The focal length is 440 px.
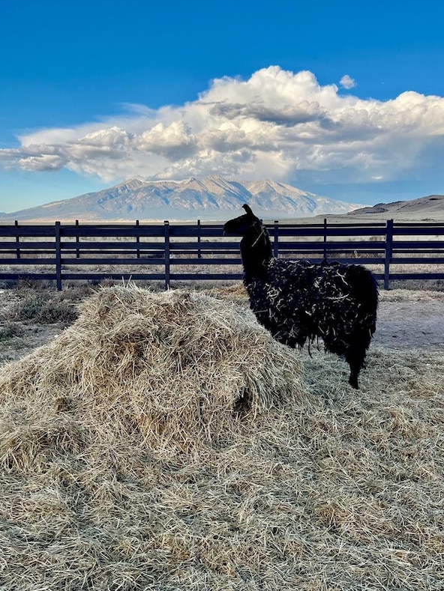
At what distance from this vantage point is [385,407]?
15.2 feet

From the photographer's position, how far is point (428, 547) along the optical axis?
278 centimetres

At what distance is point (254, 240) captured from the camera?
230 inches

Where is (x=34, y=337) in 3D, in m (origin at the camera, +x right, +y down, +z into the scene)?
(-3.35, 0.75, 7.95)

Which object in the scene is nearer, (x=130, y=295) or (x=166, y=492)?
(x=166, y=492)

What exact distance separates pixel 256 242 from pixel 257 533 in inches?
147

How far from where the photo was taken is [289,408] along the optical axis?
4.25 m

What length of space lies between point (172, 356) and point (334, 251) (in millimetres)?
11256

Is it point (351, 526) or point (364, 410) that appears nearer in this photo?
point (351, 526)

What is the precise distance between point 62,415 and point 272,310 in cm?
260

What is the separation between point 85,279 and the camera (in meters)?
12.6

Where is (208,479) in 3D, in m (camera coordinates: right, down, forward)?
(-0.10, 1.45, 3.49)

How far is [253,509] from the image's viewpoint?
308 centimetres

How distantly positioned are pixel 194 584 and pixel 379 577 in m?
1.06

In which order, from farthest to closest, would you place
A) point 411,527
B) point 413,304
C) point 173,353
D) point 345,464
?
1. point 413,304
2. point 173,353
3. point 345,464
4. point 411,527

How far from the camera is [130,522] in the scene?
3.00 meters

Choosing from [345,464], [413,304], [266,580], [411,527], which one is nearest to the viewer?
[266,580]

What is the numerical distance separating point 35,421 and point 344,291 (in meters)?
3.45

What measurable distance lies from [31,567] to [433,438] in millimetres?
3477

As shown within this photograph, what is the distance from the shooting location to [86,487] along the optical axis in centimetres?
338

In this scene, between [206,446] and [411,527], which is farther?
[206,446]

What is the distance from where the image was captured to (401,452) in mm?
3914

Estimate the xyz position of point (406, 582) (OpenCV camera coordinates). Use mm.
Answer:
(1046, 1631, 2510)
